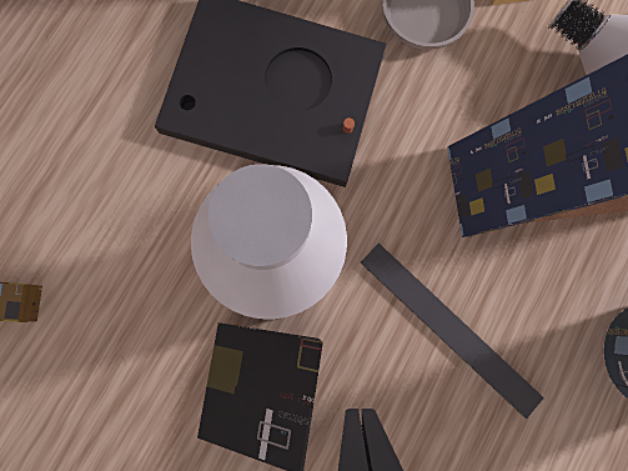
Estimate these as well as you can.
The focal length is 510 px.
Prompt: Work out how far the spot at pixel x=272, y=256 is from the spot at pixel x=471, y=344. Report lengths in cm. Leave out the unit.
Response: 21

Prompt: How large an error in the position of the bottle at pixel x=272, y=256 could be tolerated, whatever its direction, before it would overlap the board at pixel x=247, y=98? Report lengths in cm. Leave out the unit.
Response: 3

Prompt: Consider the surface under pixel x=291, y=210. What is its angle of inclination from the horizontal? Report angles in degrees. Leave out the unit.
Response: 0

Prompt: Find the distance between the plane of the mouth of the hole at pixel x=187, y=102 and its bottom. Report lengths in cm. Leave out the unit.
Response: 1

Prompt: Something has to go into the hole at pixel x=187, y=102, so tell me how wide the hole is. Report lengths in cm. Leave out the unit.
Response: 1

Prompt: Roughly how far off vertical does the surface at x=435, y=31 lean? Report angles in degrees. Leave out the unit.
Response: 90

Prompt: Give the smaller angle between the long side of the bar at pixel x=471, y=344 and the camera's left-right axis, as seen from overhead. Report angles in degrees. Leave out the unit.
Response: 44

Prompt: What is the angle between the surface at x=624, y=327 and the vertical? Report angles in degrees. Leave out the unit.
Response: 0

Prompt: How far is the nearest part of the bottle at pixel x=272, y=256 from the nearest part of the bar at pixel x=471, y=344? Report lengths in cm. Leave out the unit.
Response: 2

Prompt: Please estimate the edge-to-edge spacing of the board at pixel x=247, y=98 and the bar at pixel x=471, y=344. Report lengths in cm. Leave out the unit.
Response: 4

